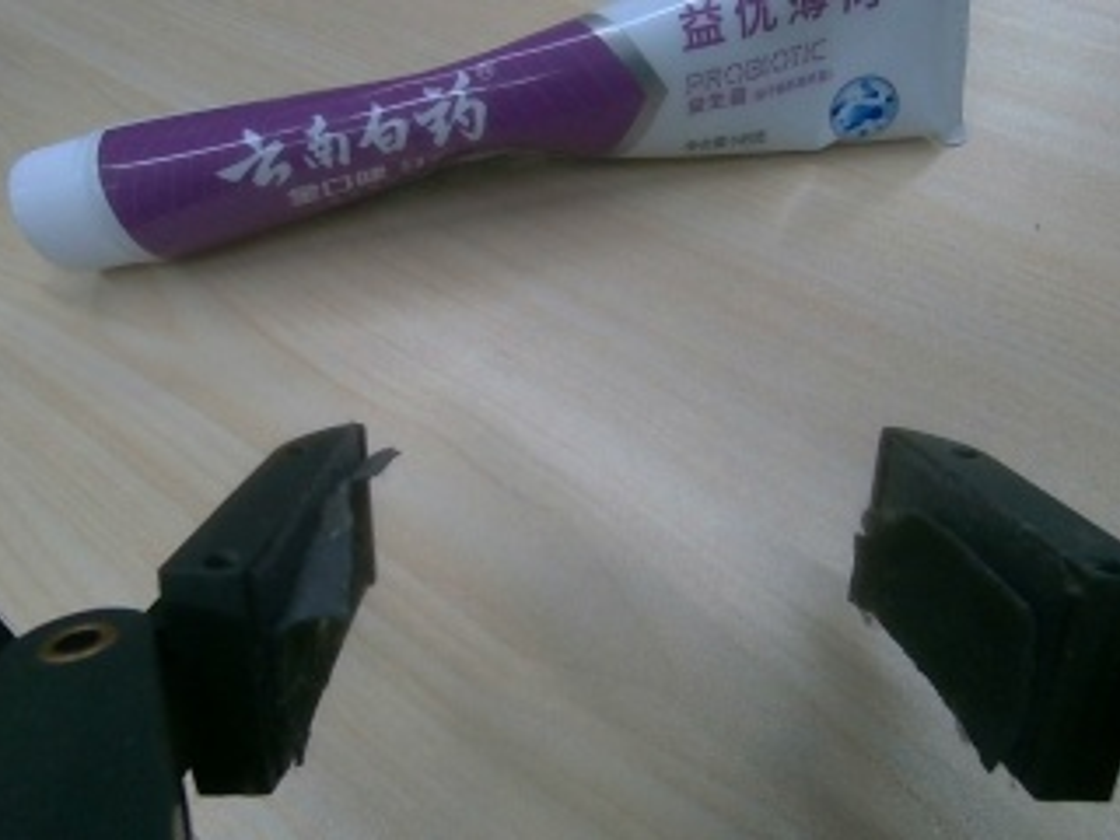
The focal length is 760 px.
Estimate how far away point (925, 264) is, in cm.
14.6
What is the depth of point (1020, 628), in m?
0.068
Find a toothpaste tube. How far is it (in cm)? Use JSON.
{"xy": [705, 78], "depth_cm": 14.2}
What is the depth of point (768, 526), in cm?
12.8
